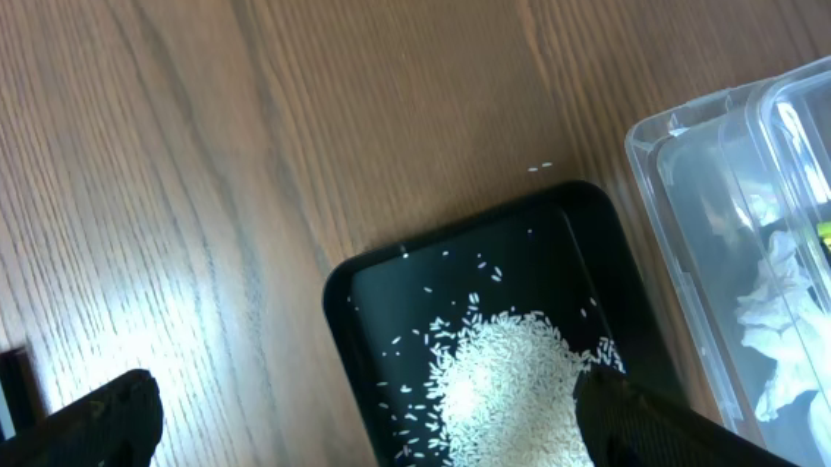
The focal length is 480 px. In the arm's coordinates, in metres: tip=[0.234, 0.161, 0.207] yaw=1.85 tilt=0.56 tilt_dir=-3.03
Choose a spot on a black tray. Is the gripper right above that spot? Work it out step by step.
Black tray: at (553, 239)
Spot straight below the gripper: (327, 307)
Gap right in the picture ≈ 0.153 m
Gap up in the picture ≈ 0.046 m
Picture right, in the arm's axes = (cos(yaw), sin(yaw)) = (cos(1.85), sin(1.85)) = (-0.276, 0.961)
Picture up, in the arm's axes = (-sin(yaw), cos(yaw)) = (-0.961, -0.276)
Move = gap right × picture right + gap up × picture up = 0.153 × (-0.276, 0.961) + 0.046 × (-0.961, -0.276) = (-0.086, 0.134) m
Goal = tip + move = (0.234, 0.161) + (-0.086, 0.134) = (0.148, 0.295) m
Length of the move = √((-0.086)² + 0.134²) = 0.159 m
Lined up (within 0.02 m)? 0.159 ≥ 0.02, so no
